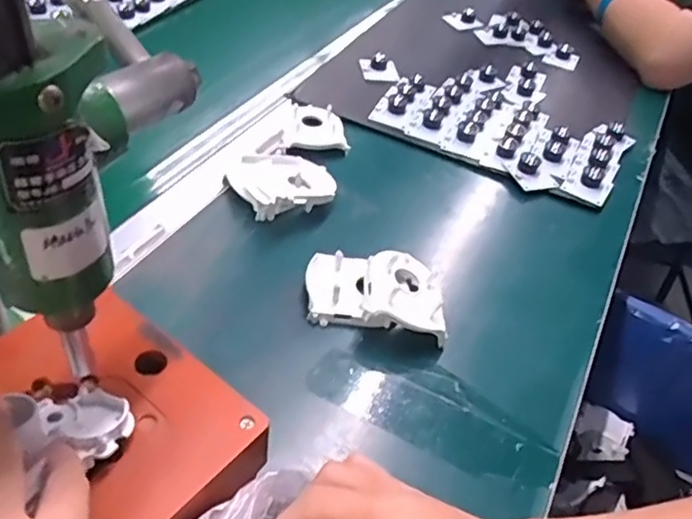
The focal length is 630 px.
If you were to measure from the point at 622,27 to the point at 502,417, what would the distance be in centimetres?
65.2

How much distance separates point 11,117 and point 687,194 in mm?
1019

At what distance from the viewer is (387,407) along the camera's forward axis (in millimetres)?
434

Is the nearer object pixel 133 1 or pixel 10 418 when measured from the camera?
pixel 10 418

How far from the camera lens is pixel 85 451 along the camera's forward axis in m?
0.30

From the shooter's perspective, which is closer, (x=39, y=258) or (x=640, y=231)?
(x=39, y=258)

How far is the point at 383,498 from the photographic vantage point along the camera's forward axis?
0.27 meters

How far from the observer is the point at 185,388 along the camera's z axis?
345 mm

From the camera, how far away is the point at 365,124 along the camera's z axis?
0.67m

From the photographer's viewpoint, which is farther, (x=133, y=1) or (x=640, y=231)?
(x=640, y=231)

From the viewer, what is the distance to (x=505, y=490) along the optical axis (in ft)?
1.31

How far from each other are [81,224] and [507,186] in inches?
18.87

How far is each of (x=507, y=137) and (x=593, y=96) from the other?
0.704 ft

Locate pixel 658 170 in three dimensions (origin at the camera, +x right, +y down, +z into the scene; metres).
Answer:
(0.481, -0.137, 0.966)

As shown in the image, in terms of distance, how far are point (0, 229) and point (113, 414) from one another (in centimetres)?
13.3

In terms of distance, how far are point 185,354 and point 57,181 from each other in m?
0.17

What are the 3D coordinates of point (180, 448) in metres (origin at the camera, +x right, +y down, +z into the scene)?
(-0.085, 0.097, 0.323)

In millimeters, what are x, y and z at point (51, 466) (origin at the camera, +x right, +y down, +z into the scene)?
(-131, 92, 279)

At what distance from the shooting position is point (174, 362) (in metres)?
0.36

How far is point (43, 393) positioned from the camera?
1.109ft

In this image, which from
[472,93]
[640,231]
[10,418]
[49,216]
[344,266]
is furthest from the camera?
[640,231]

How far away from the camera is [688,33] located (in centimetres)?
76.1

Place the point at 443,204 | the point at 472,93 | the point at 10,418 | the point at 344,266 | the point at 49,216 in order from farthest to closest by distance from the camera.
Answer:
1. the point at 472,93
2. the point at 443,204
3. the point at 344,266
4. the point at 10,418
5. the point at 49,216
